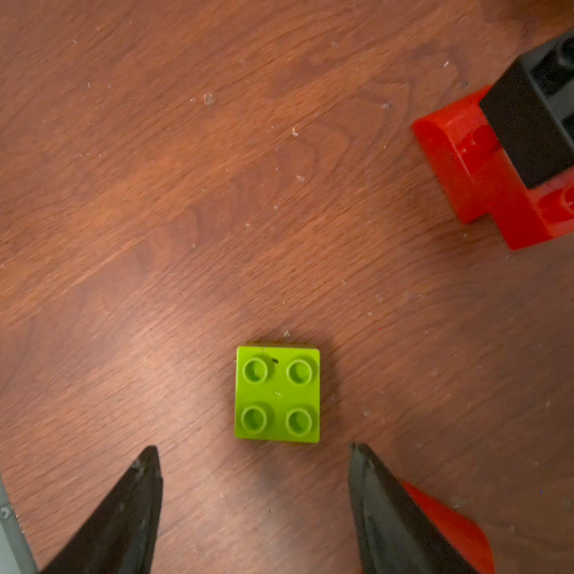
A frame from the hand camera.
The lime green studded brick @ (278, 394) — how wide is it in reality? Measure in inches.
It measures about 1.2 in.
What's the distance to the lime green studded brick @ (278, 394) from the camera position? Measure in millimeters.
I'd estimate 119 mm.
